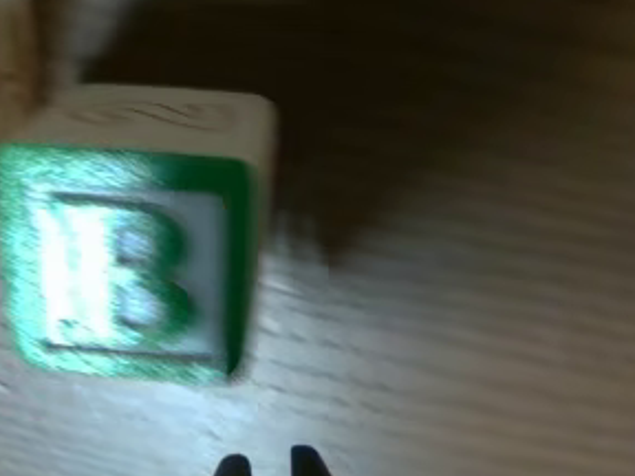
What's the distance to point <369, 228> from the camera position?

11cm

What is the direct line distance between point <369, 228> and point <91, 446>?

7cm

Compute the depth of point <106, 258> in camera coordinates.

8cm

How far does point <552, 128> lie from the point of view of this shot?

11cm

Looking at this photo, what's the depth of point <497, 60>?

10cm

